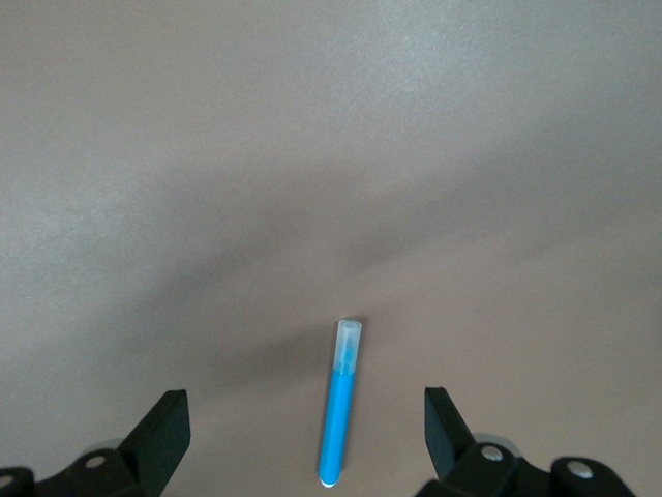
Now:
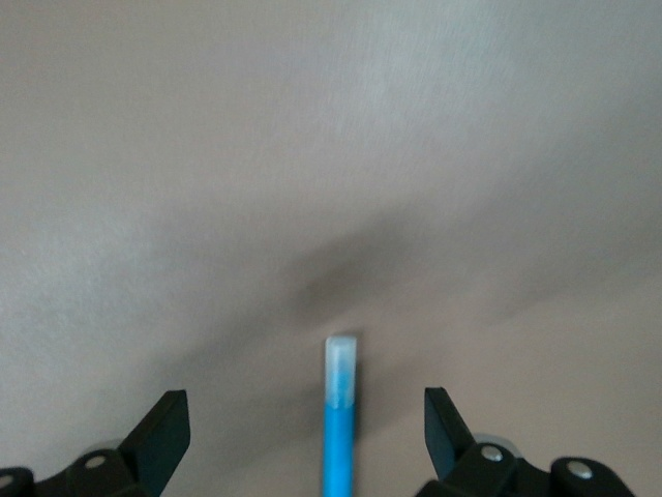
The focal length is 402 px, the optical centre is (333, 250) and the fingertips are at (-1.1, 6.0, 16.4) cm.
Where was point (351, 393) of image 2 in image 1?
[354, 364]
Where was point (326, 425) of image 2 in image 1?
[332, 385]
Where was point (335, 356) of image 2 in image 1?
[344, 335]
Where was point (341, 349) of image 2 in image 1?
[350, 330]
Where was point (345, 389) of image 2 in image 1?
[351, 360]
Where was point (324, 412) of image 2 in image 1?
[331, 375]
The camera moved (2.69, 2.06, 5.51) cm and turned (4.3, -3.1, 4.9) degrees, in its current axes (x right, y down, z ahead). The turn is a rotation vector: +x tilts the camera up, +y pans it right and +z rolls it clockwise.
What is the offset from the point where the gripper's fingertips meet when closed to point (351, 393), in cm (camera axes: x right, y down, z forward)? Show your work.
Match in image 1: (354, 364)
Lens distortion: small
Without the rotation = (354, 364) rotated by (-4.3, 3.1, -4.9) degrees = (388, 395)
Disparity in x = 388 - 351 = 37 px
Pixels from centre = 388 - 333 = 55 px
Depth = (focal length * move right - pixels from centre * move ahead) / disparity = (402 * 2.69 - 55 * 5.51) / 37 = (1081.38 - 303.05) / 37 = 778.33 / 37 = 21.0 cm
Right of the camera = (x - centre x) * depth / focal length = (351 - 333) * 21.0 / 402 = 0.9 cm
Down from the camera = (y - centre y) * depth / focal length = (393 - 250) * 21.0 / 402 = 7.5 cm
Offset = (right, down, depth) - fingertips = (0.9, 7.5, 21.0) - (-1.1, 6.0, 16.4) = (2.0, 1.5, 4.6) cm
Between the fingers? no
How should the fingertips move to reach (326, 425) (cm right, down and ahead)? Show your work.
Match in image 1: (332, 385)
Lens distortion: small
Without the rotation = (332, 385) rotated by (-4.3, 3.1, -4.9) degrees = (367, 418)
Disparity in x = 367 - 326 = 41 px
Pixels from centre = 367 - 333 = 34 px
Depth = (focal length * move right - pixels from centre * move ahead) / disparity = (402 * 2.69 - 34 * 5.51) / 41 = (1081.38 - 187.34) / 41 = 894.04 / 41 = 21.8 cm
Right of the camera = (x - centre x) * depth / focal length = (326 - 333) * 21.8 / 402 = -0.4 cm
Down from the camera = (y - centre y) * depth / focal length = (425 - 250) * 21.8 / 402 = 9.5 cm
Offset = (right, down, depth) - fingertips = (-0.4, 9.5, 21.8) - (-1.1, 6.0, 16.4) = (0.7, 3.5, 5.4) cm
Between the fingers? no
